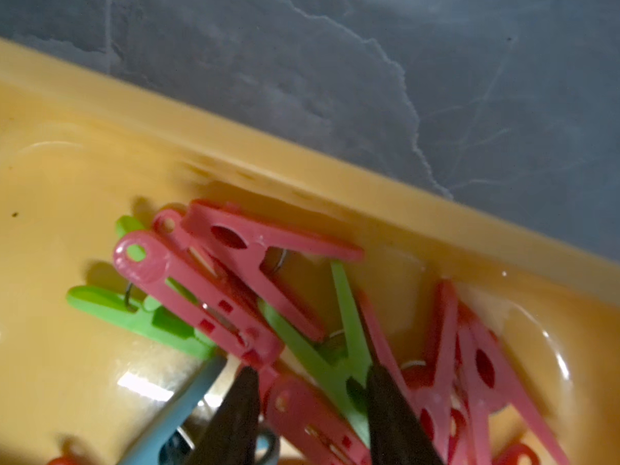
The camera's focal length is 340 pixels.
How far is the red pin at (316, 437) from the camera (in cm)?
9.4
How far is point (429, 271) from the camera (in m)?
0.114
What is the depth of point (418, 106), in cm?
11.6
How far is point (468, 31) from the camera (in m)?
0.115
